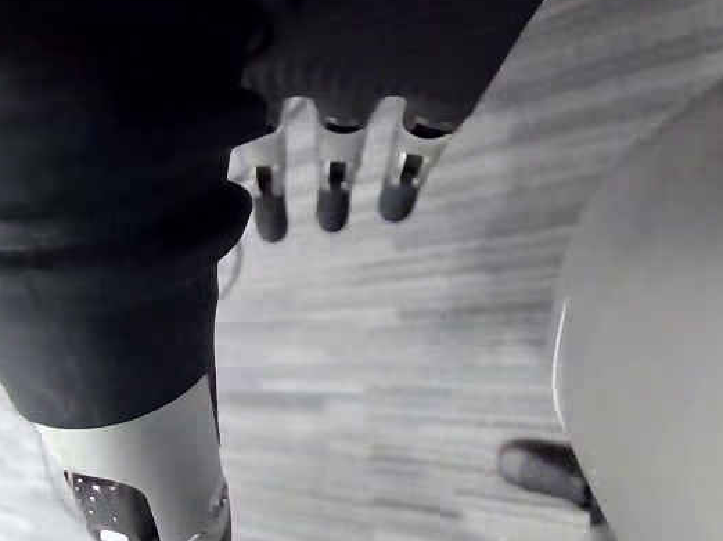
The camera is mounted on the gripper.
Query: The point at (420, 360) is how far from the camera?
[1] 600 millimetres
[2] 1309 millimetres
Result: [1] 600 millimetres
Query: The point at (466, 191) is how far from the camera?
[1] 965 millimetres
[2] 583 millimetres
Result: [2] 583 millimetres
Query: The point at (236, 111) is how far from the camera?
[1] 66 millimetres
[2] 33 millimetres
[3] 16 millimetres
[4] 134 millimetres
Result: [1] 66 millimetres
